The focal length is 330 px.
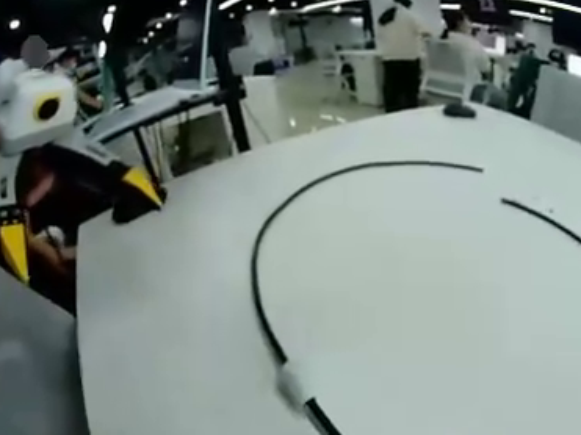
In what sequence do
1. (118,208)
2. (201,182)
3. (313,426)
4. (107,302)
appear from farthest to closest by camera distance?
(201,182) → (118,208) → (107,302) → (313,426)

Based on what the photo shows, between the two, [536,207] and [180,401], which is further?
[536,207]

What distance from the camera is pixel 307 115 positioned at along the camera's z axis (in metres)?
4.086

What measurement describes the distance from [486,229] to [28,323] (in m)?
0.522

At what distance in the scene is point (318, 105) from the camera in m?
4.467

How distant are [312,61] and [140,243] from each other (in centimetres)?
585.1

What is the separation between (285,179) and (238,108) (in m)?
0.322

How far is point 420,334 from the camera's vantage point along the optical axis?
240 millimetres

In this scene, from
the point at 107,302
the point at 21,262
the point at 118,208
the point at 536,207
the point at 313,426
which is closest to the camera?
the point at 313,426

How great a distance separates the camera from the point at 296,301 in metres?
0.290

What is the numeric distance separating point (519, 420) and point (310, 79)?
5.640 meters

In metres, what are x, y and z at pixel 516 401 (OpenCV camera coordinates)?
(0.168, 0.120, 0.171)

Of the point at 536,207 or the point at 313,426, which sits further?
the point at 536,207

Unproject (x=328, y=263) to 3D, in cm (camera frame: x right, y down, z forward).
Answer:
(3.8, 4.6, 33.2)

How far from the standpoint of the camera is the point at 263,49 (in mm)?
5365

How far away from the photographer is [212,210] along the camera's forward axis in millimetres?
469

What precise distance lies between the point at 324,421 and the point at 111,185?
0.283 metres

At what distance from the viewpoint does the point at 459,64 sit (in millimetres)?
2290

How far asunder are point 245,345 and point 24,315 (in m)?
0.237

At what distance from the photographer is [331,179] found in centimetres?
50.8

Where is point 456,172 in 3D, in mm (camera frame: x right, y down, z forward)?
(269, -84, 494)

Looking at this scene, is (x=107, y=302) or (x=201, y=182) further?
(x=201, y=182)

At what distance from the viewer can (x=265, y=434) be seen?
0.599 ft
